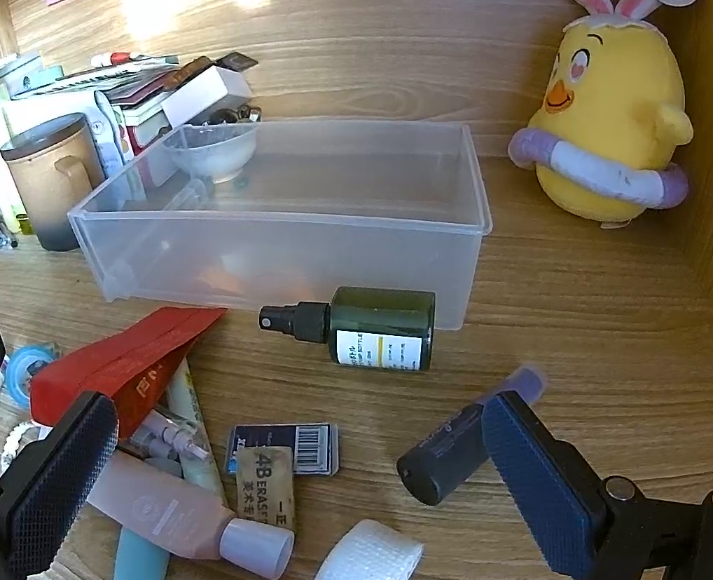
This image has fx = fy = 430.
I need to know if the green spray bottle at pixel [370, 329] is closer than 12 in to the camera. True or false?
True.

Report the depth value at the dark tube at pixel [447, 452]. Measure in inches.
6.4 in.

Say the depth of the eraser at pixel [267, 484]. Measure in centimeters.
16.4 cm.

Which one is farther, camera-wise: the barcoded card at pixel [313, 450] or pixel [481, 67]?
Pixel [481, 67].

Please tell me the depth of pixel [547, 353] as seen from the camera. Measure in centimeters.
23.4 cm.

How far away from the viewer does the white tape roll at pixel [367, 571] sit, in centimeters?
12.0 cm.

